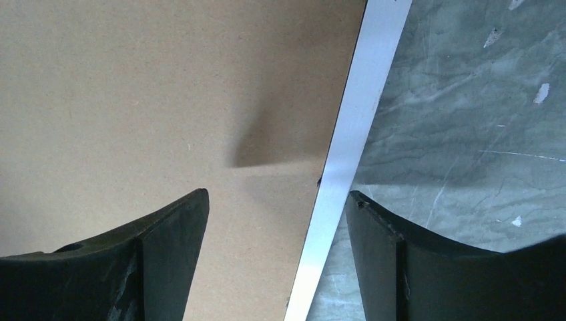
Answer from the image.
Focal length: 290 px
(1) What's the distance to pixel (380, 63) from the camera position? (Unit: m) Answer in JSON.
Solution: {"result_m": 0.126}
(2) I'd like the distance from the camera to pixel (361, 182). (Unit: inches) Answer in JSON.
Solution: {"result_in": 6.3}
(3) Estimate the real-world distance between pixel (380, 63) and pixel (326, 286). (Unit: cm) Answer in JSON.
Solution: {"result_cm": 15.8}
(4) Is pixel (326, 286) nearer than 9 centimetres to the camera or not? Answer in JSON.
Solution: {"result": false}
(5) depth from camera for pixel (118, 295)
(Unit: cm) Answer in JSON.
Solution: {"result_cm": 7.1}
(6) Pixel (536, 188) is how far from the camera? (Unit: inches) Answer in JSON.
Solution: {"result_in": 5.3}
